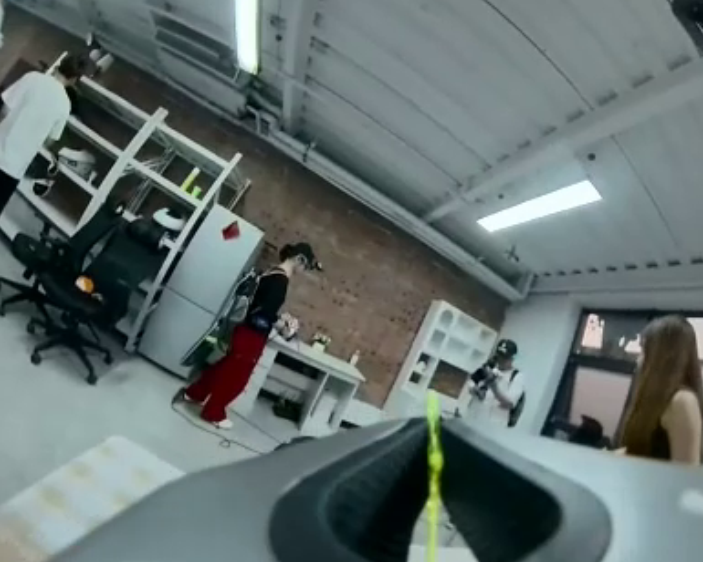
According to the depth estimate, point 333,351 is 10.2ft from the camera.
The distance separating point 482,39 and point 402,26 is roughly 1.8ft.
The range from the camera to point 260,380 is 8.1ft.
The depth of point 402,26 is 4.6ft.
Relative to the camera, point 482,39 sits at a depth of 3.9ft.
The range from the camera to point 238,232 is 8.0ft.
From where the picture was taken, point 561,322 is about 8.6ft away.
